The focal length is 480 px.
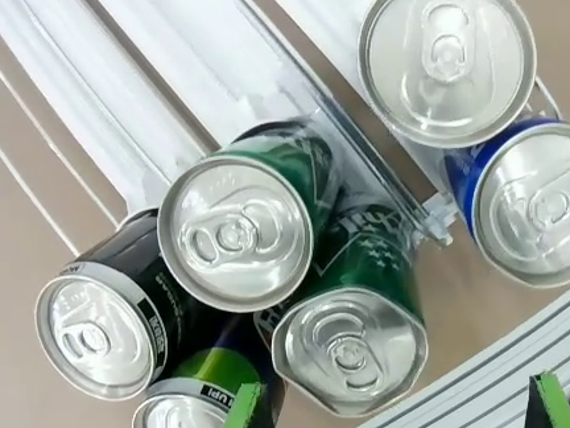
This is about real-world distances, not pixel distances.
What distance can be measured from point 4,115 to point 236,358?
26.5 centimetres

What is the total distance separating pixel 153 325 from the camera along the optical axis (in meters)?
0.162

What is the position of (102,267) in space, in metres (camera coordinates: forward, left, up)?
(0.163, 0.066, -0.018)

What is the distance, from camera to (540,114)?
0.816 feet

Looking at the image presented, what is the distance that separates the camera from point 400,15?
0.122 metres

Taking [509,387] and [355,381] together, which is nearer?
[355,381]

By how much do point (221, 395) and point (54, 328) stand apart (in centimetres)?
7.1

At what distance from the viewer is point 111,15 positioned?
27.2 cm

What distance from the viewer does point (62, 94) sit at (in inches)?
11.51

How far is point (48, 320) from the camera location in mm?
170

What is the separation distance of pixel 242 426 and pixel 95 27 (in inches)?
10.30

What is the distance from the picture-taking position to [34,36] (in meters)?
0.286

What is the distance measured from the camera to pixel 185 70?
0.895 feet

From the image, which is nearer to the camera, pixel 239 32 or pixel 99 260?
pixel 99 260

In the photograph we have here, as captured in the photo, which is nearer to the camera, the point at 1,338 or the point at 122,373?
the point at 122,373

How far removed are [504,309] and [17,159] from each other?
1.187 feet

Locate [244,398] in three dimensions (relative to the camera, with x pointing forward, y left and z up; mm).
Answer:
(128, 12, -52)
